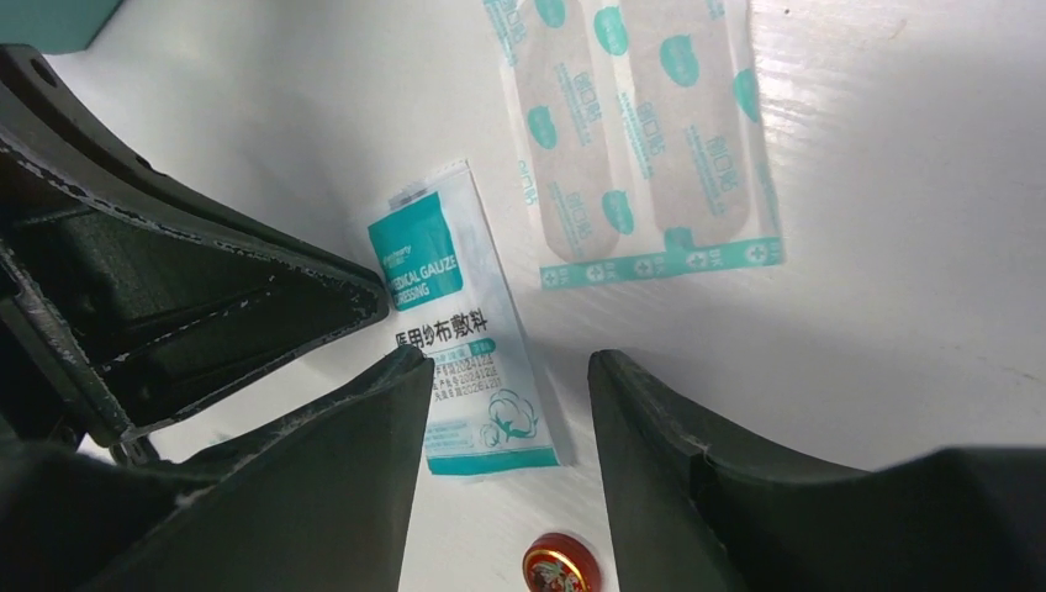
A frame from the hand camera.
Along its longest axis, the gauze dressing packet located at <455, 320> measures 0.10 m.
